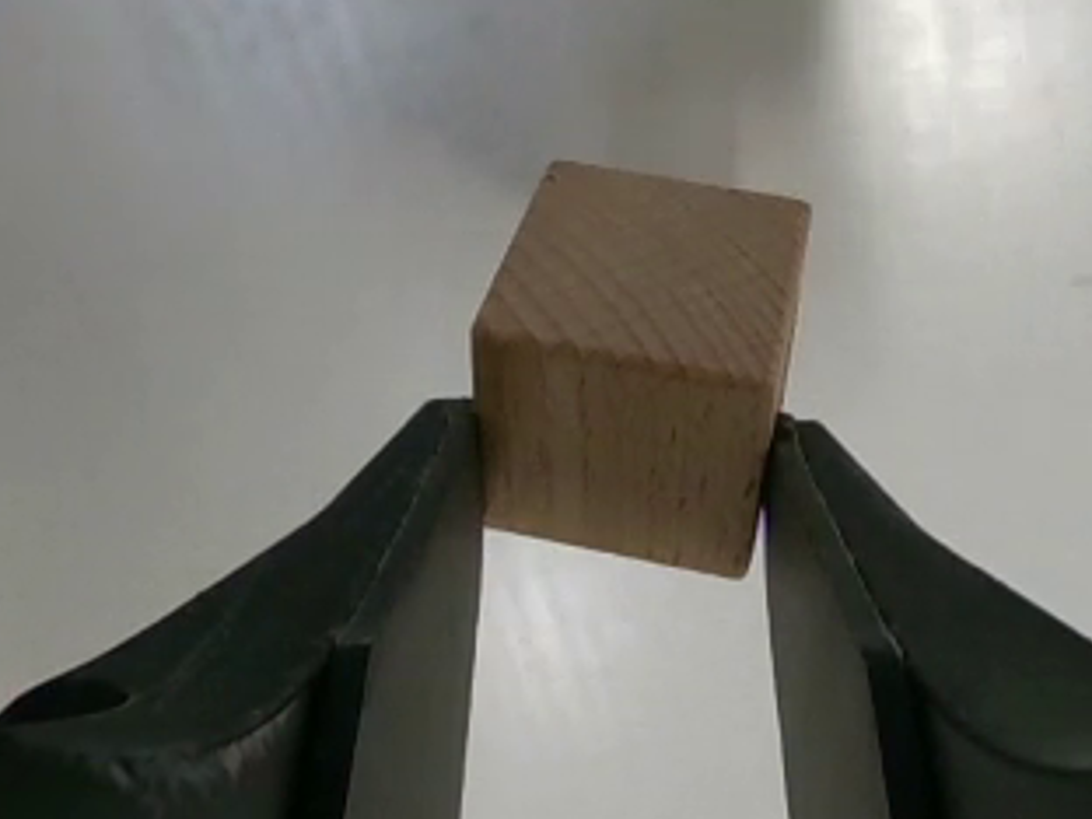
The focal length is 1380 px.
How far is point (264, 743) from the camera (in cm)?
6.3
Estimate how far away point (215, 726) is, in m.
0.067
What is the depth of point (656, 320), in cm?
13.2
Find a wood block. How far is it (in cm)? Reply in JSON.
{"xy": [635, 327], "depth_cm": 13.1}
